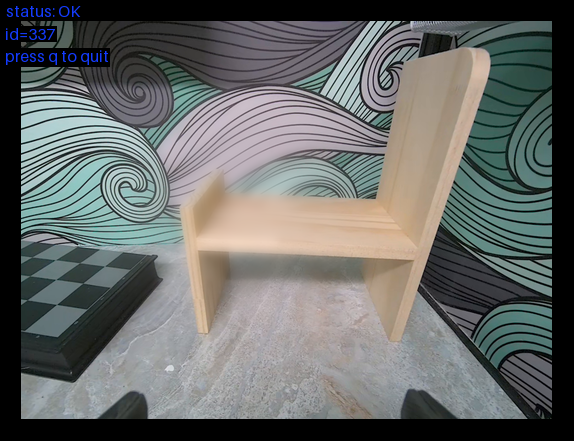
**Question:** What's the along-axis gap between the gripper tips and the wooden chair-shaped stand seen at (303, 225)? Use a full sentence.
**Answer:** The forward distance from the fingertips along the gripper's pointing direction to the wooden chair-shaped stand seen at (303, 225) is 20.3 cm.

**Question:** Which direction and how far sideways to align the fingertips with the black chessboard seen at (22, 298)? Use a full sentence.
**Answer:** Seen from the wrist camera, the black chessboard seen at (22, 298) is offset from the fingertips by 27.0 cm to the left.

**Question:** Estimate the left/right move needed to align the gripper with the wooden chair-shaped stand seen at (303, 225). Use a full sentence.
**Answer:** The sideways correction needed to align the end effector with the wooden chair-shaped stand seen at (303, 225) is 3.2 cm to the right.

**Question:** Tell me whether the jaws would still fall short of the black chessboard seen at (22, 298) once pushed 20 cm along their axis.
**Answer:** No

